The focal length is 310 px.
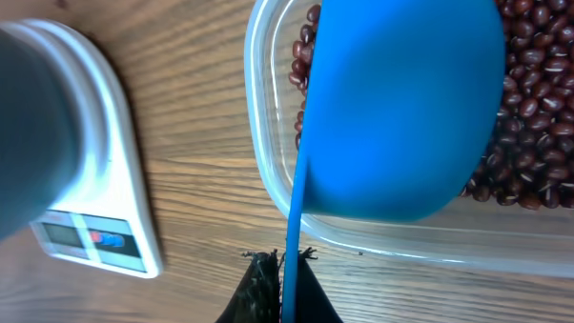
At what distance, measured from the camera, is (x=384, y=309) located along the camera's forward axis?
0.680 ft

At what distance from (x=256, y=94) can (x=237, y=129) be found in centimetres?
9.5

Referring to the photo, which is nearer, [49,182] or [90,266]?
[49,182]

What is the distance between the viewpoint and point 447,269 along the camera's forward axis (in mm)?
185

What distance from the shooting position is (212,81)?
0.697ft

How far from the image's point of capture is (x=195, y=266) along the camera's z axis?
0.27 m

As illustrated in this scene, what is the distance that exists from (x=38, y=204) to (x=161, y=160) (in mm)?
84

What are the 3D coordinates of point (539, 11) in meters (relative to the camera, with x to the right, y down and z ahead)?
(0.090, -0.054, 0.109)

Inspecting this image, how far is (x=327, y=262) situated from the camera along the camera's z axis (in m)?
0.21

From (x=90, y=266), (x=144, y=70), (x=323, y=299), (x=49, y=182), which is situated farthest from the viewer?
(x=90, y=266)

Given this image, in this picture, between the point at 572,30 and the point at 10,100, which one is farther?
the point at 10,100

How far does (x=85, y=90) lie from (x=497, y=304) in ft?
0.97

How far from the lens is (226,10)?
19.5 centimetres

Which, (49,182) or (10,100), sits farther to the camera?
(49,182)

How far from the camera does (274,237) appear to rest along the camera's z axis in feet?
0.75

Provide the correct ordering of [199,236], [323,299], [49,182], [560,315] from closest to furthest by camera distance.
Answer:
[323,299] → [560,315] → [49,182] → [199,236]

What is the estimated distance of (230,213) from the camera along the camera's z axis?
0.24 m

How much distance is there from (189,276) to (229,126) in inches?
5.74

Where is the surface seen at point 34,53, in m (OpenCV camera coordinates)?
(-0.165, -0.071, 0.200)

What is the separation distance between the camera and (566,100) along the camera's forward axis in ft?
0.38

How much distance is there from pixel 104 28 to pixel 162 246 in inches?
7.35

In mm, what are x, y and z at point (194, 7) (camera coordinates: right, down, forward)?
(-62, -103, 203)

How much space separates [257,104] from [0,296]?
54.6 cm
